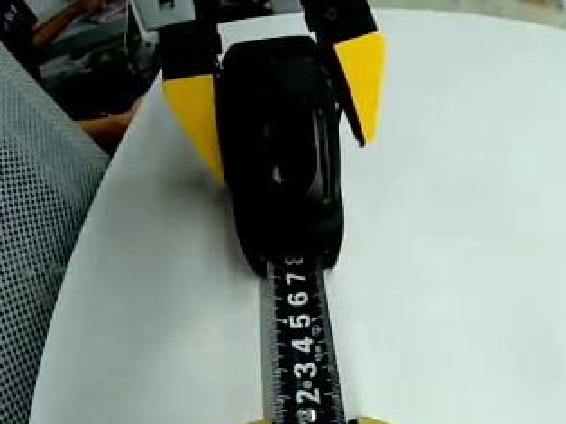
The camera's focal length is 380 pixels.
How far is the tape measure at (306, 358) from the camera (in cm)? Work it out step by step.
True span ≈ 2.2 cm
Edges: (272, 364), (334, 354)
Span in pixels = √((334 - 272)² + (364 - 354)²) = 63 px
Distance = focal length · true span / span in pixels = 380 · 2.2 / 63 = 13.3 cm
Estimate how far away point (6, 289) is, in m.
0.164
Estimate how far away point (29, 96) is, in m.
0.198
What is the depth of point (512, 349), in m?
0.140
